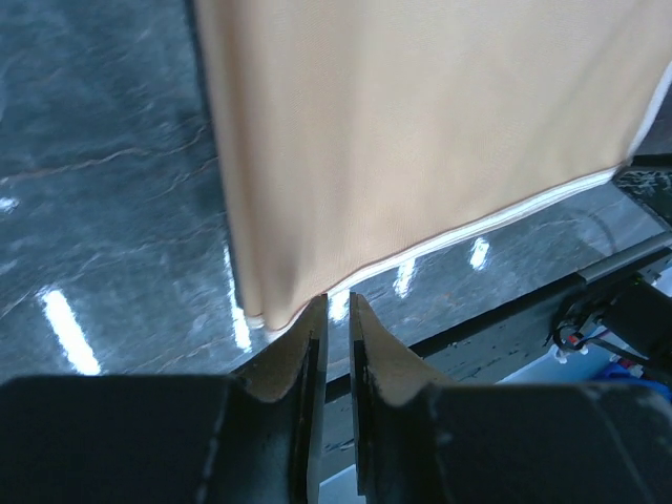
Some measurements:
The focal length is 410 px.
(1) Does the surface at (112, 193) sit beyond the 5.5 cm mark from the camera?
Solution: Yes.
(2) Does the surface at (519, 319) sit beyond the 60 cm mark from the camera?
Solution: No.
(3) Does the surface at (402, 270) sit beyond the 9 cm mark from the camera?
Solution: Yes.
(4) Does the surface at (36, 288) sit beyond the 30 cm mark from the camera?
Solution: No.
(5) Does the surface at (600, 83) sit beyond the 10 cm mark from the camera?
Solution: Yes.
